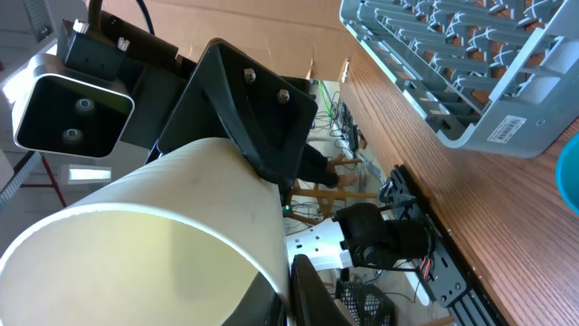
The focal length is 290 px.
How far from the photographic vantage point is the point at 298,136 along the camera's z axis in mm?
141

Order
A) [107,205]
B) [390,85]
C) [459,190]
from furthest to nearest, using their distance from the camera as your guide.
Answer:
[390,85] → [459,190] → [107,205]

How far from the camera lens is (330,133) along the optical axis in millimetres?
2419

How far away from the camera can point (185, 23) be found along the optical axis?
0.708 m

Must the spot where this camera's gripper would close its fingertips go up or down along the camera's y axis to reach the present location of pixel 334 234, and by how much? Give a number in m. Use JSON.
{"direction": "down", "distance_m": 0.070}

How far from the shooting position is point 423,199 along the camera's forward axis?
50.4 cm

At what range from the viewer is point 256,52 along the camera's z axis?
0.778 m

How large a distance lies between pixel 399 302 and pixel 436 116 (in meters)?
1.734

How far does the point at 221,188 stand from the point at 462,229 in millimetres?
452

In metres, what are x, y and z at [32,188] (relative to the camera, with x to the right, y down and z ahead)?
(-2.517, 0.266, 2.869)

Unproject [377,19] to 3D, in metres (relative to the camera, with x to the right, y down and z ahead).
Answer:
(0.201, -0.315, 0.646)

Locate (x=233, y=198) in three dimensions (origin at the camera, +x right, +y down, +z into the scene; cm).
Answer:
(-1.5, 1.0, 8.0)

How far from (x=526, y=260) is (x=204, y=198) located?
16.32 inches

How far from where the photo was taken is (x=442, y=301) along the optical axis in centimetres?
43.0

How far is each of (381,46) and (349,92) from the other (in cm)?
29.0

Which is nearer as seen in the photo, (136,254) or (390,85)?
(136,254)

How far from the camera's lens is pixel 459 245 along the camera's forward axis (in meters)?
0.432

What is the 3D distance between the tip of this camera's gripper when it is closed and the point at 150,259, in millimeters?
55

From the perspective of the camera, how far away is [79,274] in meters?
0.088

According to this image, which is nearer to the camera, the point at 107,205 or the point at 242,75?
the point at 107,205

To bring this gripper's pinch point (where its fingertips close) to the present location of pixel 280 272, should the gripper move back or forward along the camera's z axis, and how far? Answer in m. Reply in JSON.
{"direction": "back", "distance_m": 0.022}

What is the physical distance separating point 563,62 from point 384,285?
192.6cm

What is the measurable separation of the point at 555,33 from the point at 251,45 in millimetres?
643

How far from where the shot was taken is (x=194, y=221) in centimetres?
6.3

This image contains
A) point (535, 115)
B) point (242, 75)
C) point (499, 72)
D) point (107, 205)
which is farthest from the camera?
point (499, 72)

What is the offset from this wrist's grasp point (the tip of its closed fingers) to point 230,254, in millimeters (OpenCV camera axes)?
(-24, 5, 32)
